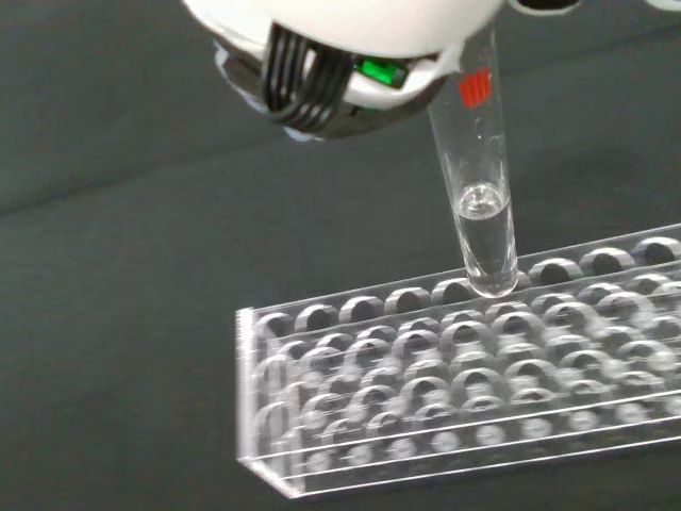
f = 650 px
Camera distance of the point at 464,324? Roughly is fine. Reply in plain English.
Judging by eye, the point at 464,324 is 38 centimetres from the camera.
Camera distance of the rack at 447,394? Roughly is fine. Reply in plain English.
Judging by eye, the rack at 447,394 is 36 centimetres from the camera.
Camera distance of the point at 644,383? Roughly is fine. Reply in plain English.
Judging by eye, the point at 644,383 is 34 centimetres from the camera.
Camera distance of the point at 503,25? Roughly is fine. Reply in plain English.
Judging by eye, the point at 503,25 is 52 centimetres from the camera.
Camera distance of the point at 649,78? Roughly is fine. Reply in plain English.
Judging by eye, the point at 649,78 is 45 centimetres from the camera.
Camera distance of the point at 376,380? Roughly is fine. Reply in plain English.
Judging by eye, the point at 376,380 is 38 centimetres from the camera.
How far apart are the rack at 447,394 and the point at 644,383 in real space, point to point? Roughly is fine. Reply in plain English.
The distance from the rack at 447,394 to the point at 644,383 is 10 centimetres.
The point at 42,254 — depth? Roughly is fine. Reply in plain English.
Along the camera's viewing axis, the point at 42,254 is 51 centimetres out.
